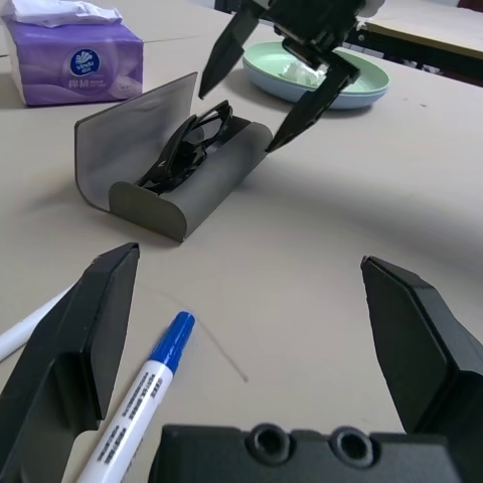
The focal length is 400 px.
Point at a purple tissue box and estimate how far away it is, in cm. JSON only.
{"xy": [74, 62], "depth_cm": 37.7}
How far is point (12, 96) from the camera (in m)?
0.41
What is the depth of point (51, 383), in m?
0.07
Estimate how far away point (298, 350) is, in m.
0.21
